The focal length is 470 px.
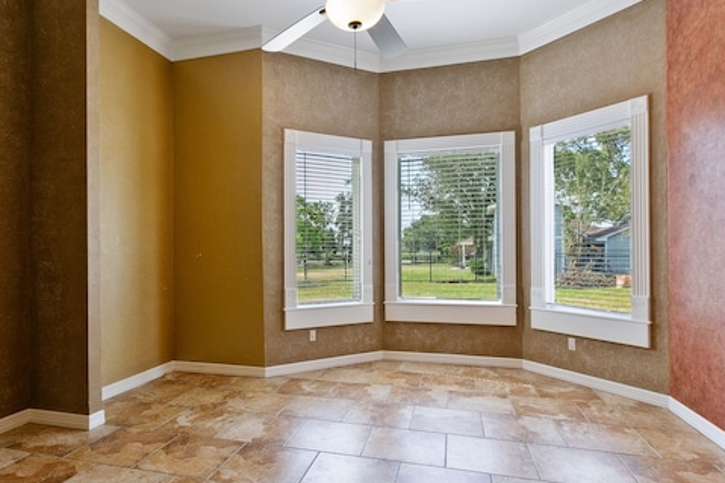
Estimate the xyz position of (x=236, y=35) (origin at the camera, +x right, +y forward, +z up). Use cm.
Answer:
(-126, 459, 205)

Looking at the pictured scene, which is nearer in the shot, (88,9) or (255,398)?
(88,9)

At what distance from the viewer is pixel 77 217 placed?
3170 millimetres

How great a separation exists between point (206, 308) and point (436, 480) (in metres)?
2.92

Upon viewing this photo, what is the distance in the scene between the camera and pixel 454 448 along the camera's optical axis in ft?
10.2

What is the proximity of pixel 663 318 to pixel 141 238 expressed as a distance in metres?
4.52

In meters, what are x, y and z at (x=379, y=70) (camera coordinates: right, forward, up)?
(0.17, 5.32, 1.92)

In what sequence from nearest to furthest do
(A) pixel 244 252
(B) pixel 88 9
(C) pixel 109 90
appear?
1. (B) pixel 88 9
2. (C) pixel 109 90
3. (A) pixel 244 252

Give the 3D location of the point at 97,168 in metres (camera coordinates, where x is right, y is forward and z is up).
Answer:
(-1.96, 3.29, 0.54)

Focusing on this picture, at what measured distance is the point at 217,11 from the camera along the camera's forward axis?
4.18m

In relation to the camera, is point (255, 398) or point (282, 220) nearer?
point (255, 398)

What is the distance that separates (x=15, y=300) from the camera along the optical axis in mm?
3137

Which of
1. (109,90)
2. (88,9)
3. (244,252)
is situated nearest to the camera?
(88,9)

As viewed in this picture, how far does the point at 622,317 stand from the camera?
13.9 feet

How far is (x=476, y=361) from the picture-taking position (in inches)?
205

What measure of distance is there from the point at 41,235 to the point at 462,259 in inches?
156

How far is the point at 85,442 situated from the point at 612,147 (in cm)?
477

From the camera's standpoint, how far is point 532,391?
436 cm

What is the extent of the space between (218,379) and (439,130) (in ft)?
11.4

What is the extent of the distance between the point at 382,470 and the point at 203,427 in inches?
53.3

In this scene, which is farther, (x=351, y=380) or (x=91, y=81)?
(x=351, y=380)

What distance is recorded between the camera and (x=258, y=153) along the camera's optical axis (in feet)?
15.1

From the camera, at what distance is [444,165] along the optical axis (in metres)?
5.27
